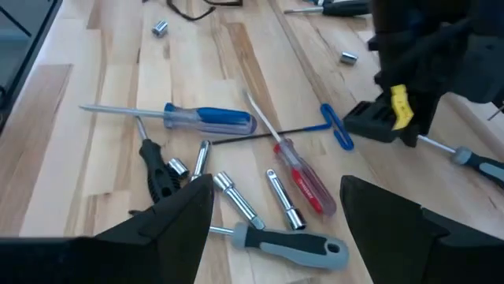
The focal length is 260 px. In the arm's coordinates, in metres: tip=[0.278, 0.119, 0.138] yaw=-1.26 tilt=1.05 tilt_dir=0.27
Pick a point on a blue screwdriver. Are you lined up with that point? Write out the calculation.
Blue screwdriver: pixel (206, 118)
Where the gripper would land if lowered straight down: (255, 272)
Gap right in the picture ≈ -0.059 m
Gap up in the picture ≈ 0.157 m
Picture right, in the arm's axes = (cos(yaw), sin(yaw)) = (cos(-1.26), sin(-1.26)) = (0.306, -0.952)
Picture up, in the arm's axes = (-sin(yaw), cos(yaw)) = (0.952, 0.306)
Move = gap right * picture right + gap up * picture up = -0.059 * (0.306, -0.952) + 0.157 * (0.952, 0.306) = (0.131, 0.104) m
Target = tip + move = (0.278, 0.119) + (0.131, 0.104) = (0.409, 0.223) m
Length of the move = sqrt(0.131^2 + 0.104^2) = 0.167 m
Lined up (within 0.02 m)? 0.167 >= 0.02, so no
